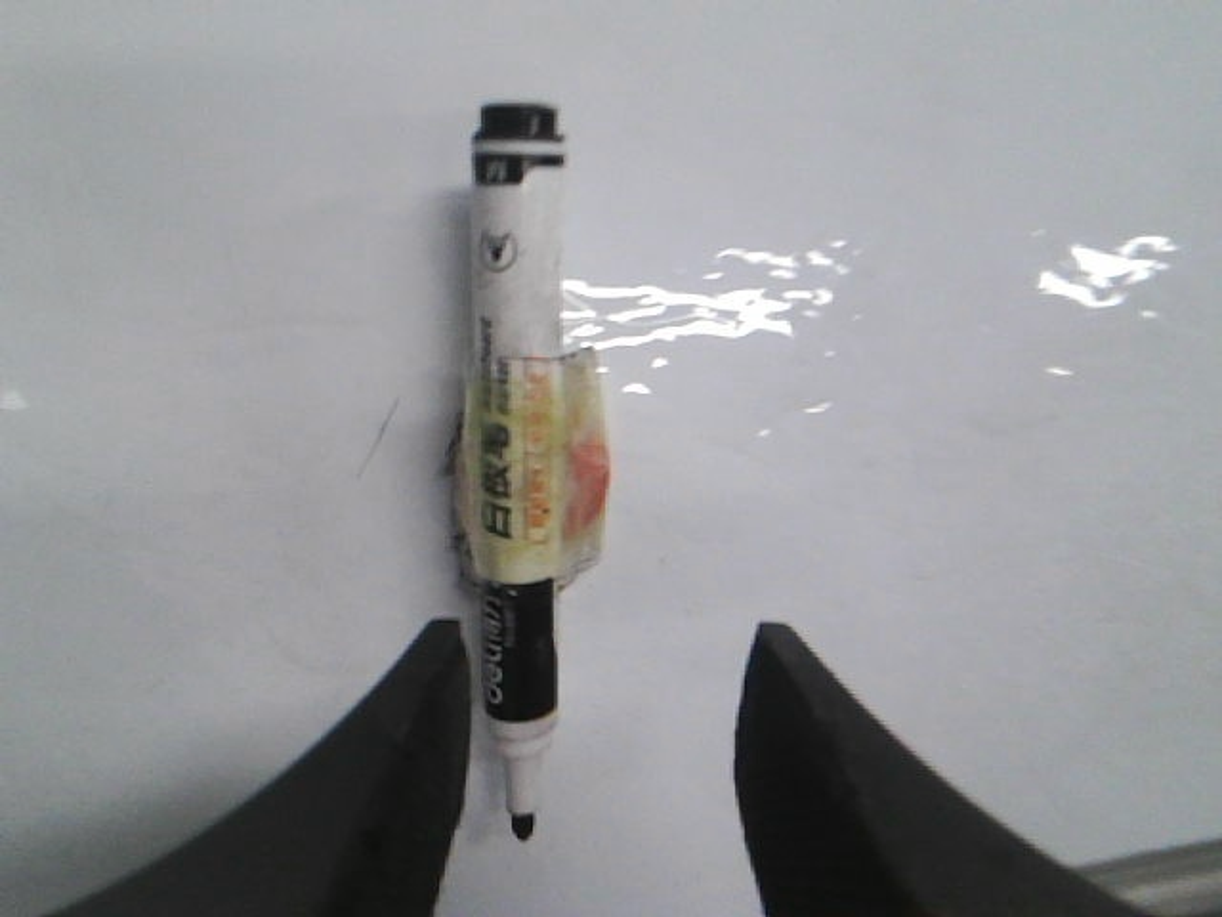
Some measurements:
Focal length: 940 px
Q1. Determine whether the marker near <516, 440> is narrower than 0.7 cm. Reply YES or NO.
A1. NO

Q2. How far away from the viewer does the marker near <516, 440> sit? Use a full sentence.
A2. The marker near <516, 440> has a depth from the camera of 6.3 in.

